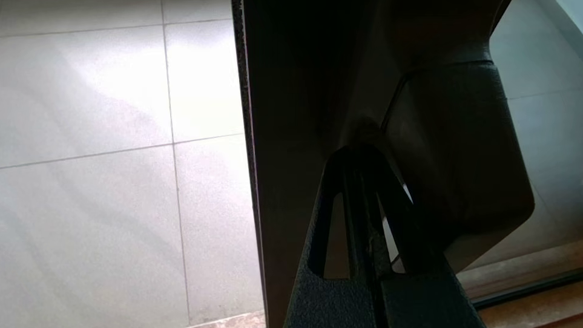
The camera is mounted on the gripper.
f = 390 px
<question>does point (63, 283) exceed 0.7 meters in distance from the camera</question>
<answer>yep</answer>
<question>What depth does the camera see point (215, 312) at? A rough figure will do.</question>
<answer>1.2 meters</answer>
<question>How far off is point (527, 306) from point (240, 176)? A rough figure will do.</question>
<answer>1.1 meters</answer>
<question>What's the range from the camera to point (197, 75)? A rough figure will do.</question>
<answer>1.7 meters</answer>
